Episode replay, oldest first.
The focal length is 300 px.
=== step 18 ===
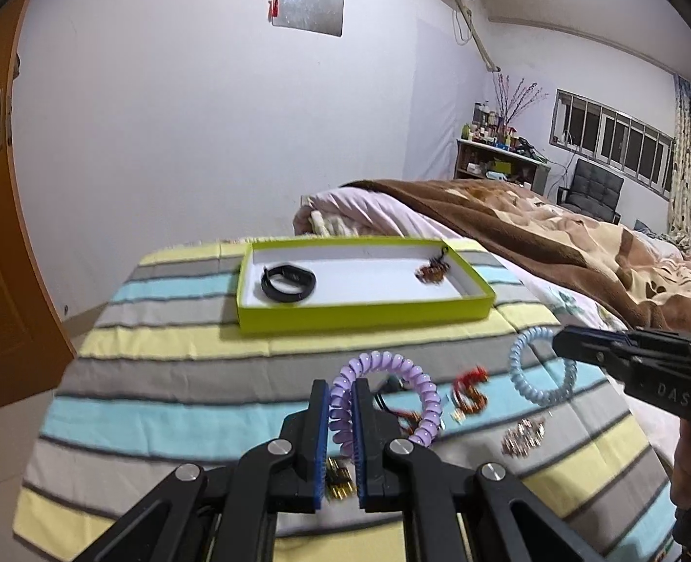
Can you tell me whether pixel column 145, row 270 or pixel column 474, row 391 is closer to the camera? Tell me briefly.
I'd say pixel column 474, row 391.
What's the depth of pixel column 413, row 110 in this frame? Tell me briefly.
It's about 172.8 centimeters away.
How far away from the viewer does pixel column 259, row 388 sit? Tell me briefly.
Close to 22.1 centimeters.
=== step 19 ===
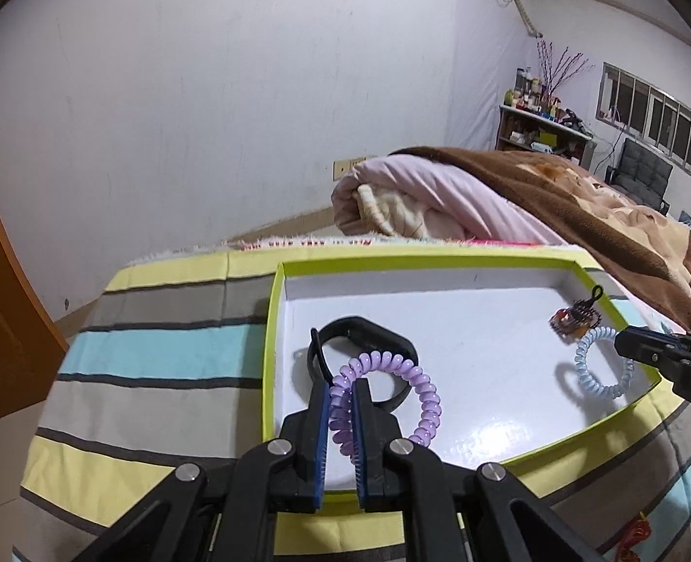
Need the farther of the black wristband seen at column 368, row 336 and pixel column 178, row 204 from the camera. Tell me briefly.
Farther: pixel column 178, row 204
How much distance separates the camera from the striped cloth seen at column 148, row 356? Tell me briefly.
I'd say 17.3 centimeters.
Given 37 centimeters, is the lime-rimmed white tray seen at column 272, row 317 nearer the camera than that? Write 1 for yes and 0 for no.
1
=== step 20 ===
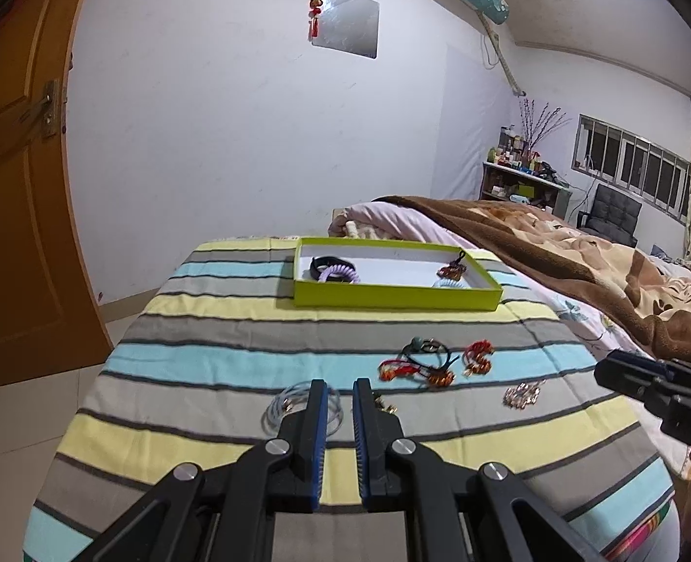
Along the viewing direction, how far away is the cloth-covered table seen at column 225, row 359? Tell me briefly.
Around 25.8 centimeters.
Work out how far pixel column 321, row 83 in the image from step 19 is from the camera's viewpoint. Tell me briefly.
Roughly 100.6 centimeters from the viewpoint.
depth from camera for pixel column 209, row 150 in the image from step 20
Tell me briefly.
It's about 108.2 centimeters away.
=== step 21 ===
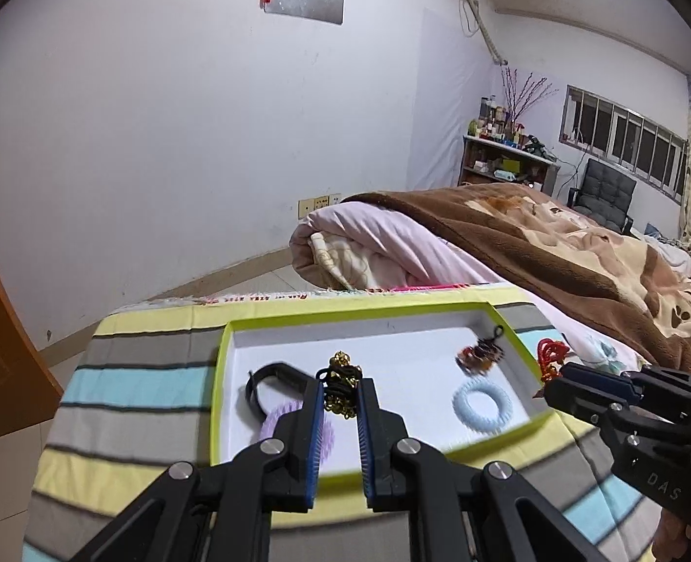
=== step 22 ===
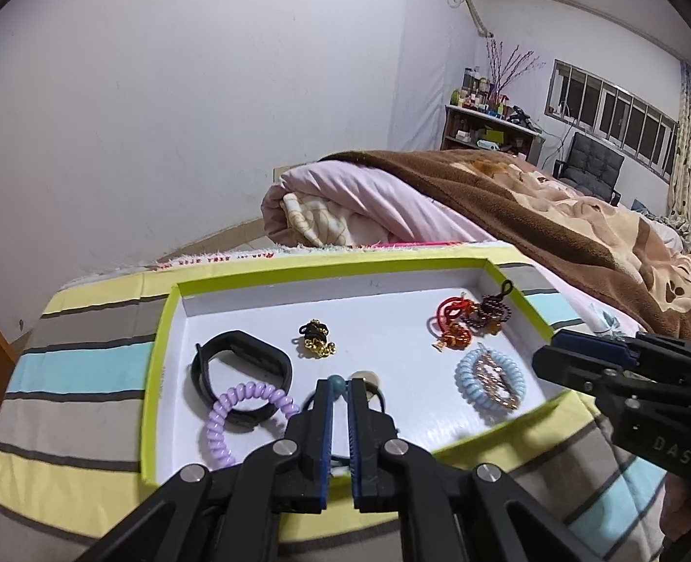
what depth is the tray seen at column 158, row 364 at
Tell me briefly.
14.6 centimeters from the camera.
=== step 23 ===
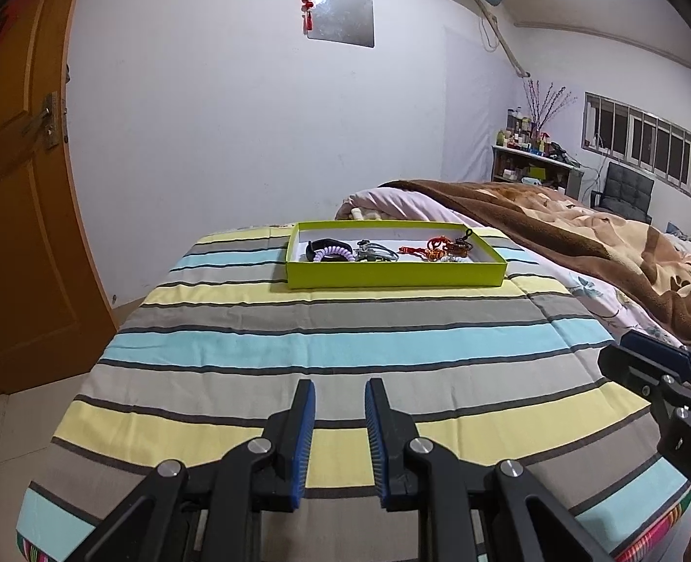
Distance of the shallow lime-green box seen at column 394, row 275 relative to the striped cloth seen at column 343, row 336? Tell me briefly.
~10.9 centimeters
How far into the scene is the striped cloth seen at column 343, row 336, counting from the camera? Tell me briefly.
It's 27.3 centimeters away.
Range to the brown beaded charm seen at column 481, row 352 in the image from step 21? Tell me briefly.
Estimated at 26.3 centimeters.
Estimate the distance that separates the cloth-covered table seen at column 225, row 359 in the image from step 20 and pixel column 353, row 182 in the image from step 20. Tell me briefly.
Close to 147.2 centimeters.
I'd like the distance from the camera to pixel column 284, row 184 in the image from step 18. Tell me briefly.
Maybe 138.0 centimeters.
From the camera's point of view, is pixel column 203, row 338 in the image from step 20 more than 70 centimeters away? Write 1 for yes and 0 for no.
0
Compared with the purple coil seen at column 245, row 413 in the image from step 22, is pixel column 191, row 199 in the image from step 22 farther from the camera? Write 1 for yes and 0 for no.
1
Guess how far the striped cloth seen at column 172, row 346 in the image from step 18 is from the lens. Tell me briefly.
Depth: 25.0 centimeters.
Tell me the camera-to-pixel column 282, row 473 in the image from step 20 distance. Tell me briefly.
Around 6.5 centimeters.
